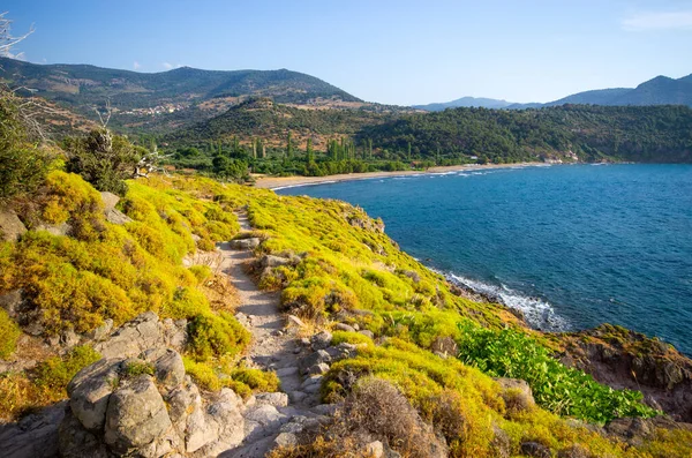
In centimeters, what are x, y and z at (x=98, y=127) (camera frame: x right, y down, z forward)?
(-1016, -417, 1521)

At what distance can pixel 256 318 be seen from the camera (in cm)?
1236

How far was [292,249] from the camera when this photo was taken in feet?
60.5

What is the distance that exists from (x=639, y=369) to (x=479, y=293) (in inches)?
596

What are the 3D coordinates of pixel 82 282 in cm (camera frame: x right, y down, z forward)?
(-628, 126, 882)

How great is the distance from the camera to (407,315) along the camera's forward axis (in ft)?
43.2

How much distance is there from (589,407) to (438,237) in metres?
52.4

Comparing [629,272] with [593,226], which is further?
[593,226]

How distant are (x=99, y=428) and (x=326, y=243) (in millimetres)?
21001

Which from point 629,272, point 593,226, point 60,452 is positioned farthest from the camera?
point 593,226

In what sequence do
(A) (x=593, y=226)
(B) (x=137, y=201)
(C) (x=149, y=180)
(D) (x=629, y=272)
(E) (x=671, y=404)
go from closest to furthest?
(B) (x=137, y=201) < (E) (x=671, y=404) < (C) (x=149, y=180) < (D) (x=629, y=272) < (A) (x=593, y=226)

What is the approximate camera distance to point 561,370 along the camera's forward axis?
10148mm

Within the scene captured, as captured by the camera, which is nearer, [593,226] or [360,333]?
[360,333]

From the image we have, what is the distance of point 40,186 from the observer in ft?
33.6

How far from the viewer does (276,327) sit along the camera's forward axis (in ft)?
39.3

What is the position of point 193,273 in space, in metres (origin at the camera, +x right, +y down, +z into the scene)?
(-5.41, 1.59, 13.11)

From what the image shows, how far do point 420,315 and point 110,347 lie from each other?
9450mm

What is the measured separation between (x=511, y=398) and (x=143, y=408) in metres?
6.78

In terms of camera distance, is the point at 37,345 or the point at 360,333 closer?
the point at 37,345

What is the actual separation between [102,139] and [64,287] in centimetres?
923

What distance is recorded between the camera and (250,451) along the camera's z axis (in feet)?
18.3

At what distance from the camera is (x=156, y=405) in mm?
5258

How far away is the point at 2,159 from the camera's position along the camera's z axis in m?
8.63
